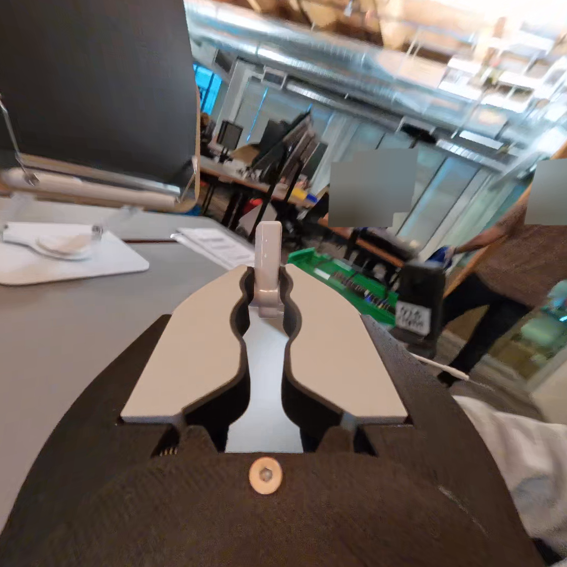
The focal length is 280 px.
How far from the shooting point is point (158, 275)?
1.613ft

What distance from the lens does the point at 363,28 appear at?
454.4cm

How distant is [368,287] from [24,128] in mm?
714

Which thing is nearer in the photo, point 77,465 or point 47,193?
point 77,465

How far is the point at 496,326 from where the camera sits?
1933 millimetres

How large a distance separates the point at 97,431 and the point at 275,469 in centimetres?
4.0

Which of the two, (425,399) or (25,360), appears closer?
(425,399)

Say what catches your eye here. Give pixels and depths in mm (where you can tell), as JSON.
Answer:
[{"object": "grey table", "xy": [10, 367], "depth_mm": 239}, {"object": "green circuit board", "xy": [344, 277]}, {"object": "white stand", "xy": [46, 259], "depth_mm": 384}]

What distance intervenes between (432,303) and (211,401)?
295mm

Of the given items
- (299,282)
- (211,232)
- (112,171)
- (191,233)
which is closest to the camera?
(299,282)

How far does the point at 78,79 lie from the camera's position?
305 millimetres

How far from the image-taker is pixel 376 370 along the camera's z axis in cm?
7.5

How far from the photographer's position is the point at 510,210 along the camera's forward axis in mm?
1871

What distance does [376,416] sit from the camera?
0.064 meters

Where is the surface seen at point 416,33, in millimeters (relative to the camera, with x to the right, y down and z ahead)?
(1794, -3383, 3901)

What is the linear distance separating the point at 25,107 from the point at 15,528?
372 millimetres

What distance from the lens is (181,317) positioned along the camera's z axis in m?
0.091

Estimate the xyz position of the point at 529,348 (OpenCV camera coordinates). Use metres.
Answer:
(3.226, 0.857, 3.817)
